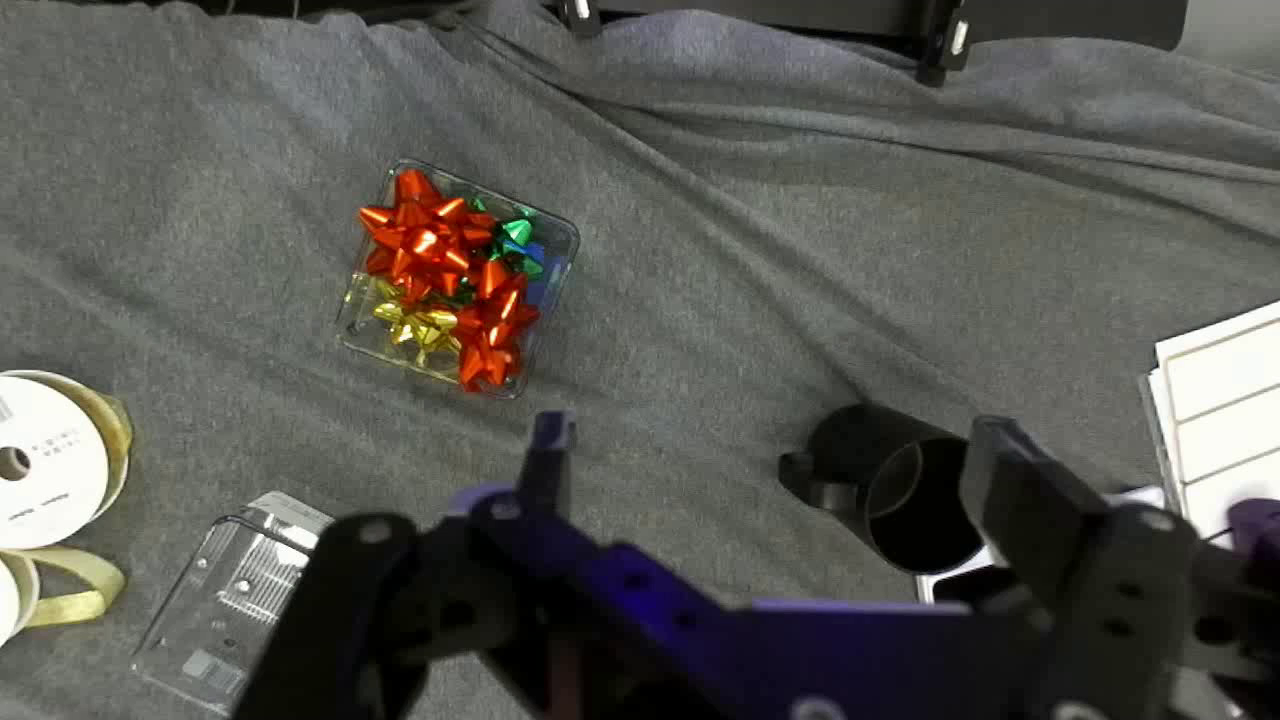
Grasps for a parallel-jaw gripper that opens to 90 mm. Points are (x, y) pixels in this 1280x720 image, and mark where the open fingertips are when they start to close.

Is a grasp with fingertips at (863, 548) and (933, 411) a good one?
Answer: Yes

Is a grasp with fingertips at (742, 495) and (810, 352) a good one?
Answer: No

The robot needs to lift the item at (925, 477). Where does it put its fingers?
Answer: [[868, 555], [905, 408]]

